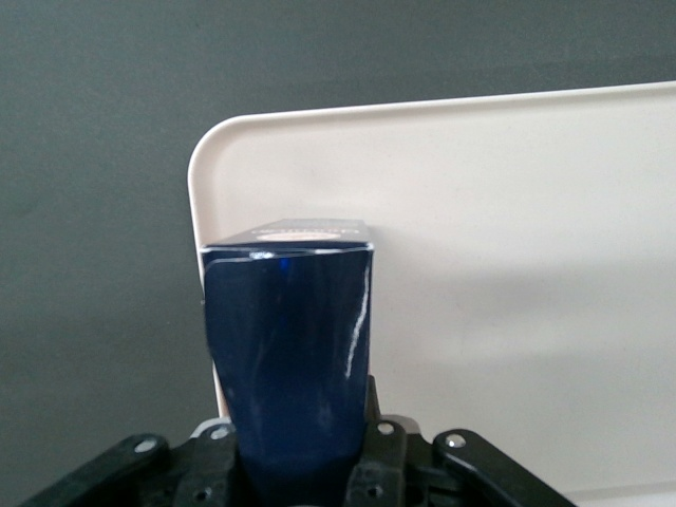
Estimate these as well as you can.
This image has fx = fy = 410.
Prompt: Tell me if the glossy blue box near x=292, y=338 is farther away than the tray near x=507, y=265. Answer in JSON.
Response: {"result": false}

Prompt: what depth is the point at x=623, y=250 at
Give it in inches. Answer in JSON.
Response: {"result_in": 9.6}

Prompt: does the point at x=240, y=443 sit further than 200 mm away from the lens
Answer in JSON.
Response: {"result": false}

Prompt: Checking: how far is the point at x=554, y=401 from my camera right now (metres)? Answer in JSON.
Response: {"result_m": 0.256}

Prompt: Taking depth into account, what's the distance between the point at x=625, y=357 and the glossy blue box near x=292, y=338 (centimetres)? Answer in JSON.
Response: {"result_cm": 25.2}

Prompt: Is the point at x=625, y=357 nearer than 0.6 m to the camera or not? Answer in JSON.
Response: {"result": true}

